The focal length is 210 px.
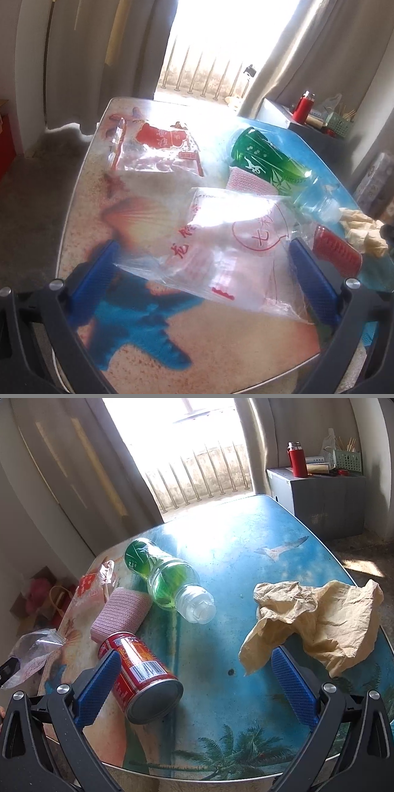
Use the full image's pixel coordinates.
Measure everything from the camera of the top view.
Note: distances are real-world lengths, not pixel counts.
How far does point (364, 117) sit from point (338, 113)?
26.1 centimetres

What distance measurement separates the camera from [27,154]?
0.86m

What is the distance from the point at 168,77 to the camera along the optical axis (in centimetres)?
202.4

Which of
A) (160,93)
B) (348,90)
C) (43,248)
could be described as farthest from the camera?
(160,93)

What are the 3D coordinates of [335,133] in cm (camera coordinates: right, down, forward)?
(93.2, -41.3, 114.7)

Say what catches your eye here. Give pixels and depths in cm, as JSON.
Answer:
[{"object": "beach-print table", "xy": [204, 342], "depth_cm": 16.2}]

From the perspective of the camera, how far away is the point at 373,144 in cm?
104.3

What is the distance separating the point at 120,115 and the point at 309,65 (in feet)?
4.13

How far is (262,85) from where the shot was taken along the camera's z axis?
3.948 feet

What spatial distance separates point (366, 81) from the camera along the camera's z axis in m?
0.99

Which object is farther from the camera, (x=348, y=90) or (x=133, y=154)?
(x=348, y=90)

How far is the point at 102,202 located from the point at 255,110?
1.34 m

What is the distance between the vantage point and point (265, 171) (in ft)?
1.09

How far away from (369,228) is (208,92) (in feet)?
7.47

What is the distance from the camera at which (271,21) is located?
140.4 cm

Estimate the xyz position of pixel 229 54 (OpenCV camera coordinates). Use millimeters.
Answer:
(327, -1497, 1826)

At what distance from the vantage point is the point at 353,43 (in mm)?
822

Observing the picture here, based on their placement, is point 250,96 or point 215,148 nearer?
point 215,148
